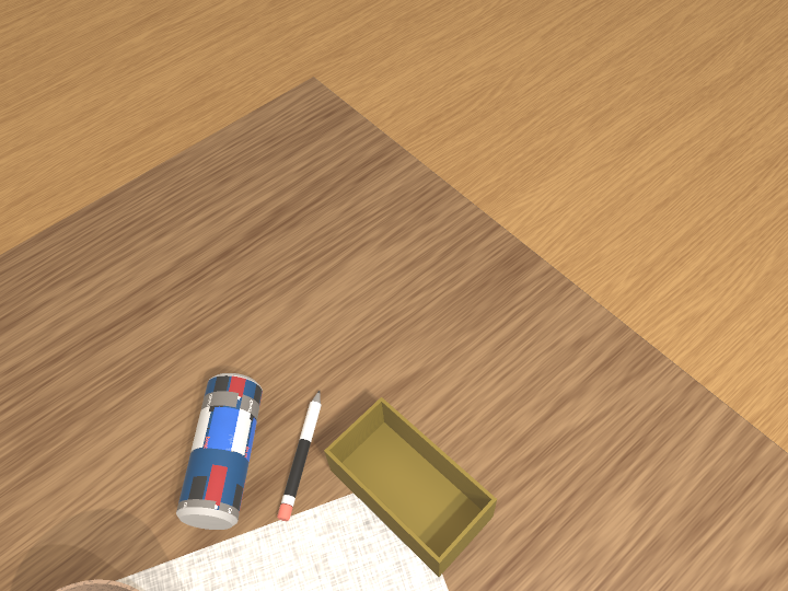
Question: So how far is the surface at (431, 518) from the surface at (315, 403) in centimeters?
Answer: 15.6 cm

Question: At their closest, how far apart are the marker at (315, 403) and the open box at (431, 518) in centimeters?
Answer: 2.4 cm

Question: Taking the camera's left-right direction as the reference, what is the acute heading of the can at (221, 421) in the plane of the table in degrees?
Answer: 86°

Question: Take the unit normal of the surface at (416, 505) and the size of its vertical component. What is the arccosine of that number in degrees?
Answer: 0°

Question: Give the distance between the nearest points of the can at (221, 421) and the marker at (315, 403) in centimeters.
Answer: 3.3 cm

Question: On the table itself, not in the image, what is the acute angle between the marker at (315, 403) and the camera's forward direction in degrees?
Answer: 15°

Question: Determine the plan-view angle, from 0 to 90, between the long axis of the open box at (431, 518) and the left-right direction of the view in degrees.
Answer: 45°

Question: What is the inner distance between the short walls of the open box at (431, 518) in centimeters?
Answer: 13.1 cm

